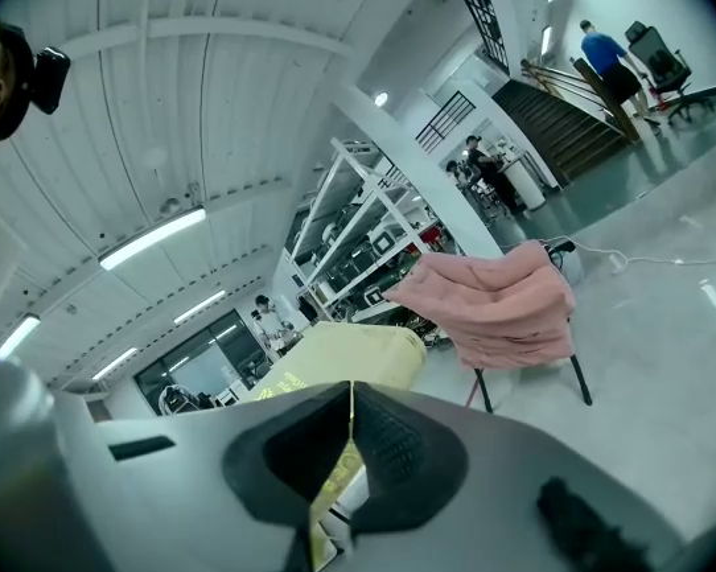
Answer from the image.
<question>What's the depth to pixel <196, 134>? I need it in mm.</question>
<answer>1223 mm</answer>
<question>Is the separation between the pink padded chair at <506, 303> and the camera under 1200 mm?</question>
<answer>yes</answer>
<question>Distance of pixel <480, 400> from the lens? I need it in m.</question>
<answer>1.002 m</answer>
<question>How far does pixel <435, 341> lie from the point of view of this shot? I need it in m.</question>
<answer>1.737 m</answer>
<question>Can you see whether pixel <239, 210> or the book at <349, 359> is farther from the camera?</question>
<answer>pixel <239, 210></answer>
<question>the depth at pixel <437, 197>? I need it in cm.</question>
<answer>157.1 cm</answer>
